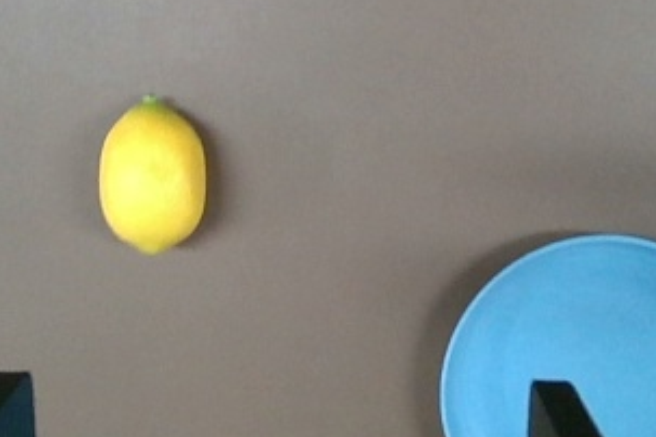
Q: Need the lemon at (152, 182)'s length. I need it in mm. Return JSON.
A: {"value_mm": 93}
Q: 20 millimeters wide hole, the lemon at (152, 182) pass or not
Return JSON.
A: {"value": false}
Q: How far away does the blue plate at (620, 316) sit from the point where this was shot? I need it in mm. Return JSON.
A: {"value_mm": 523}
